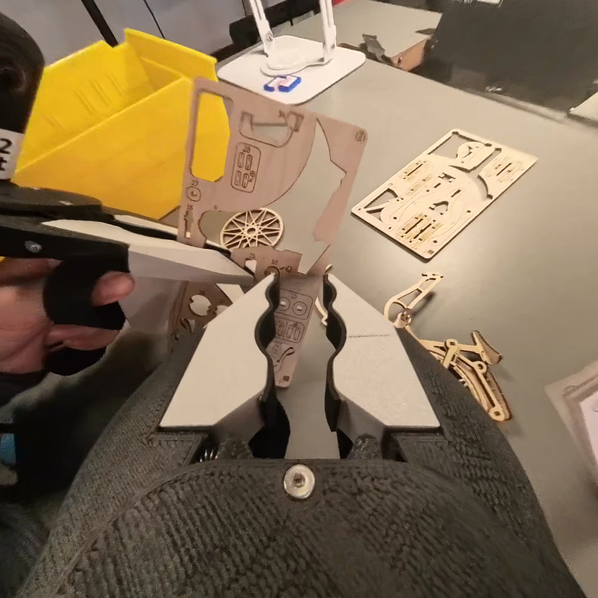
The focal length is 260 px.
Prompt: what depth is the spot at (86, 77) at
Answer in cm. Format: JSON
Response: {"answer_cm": 32.6}

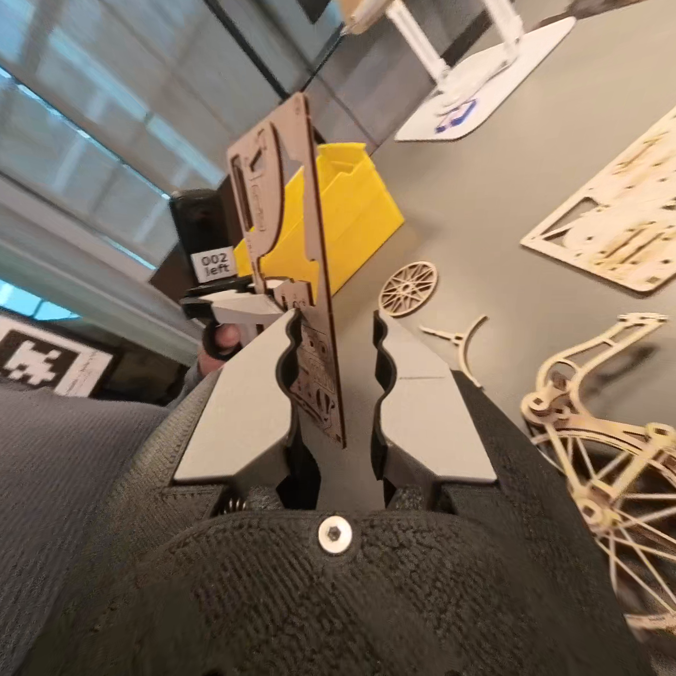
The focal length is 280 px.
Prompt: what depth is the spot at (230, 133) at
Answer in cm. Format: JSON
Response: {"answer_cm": 232.0}

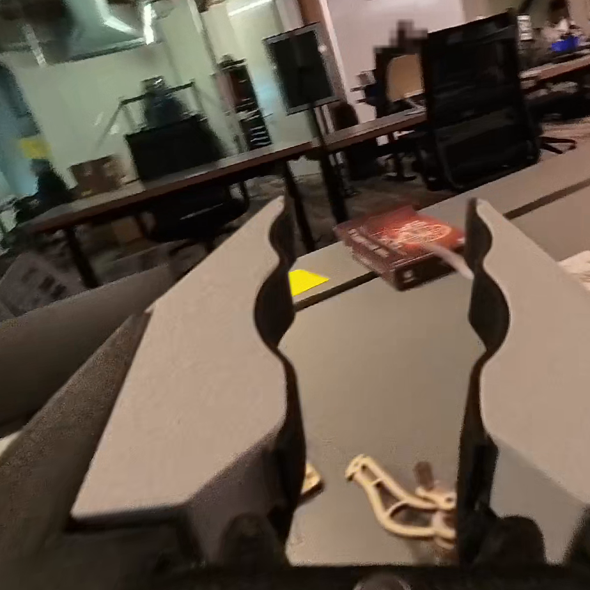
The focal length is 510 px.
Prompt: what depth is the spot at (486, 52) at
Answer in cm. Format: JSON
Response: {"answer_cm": 194.6}

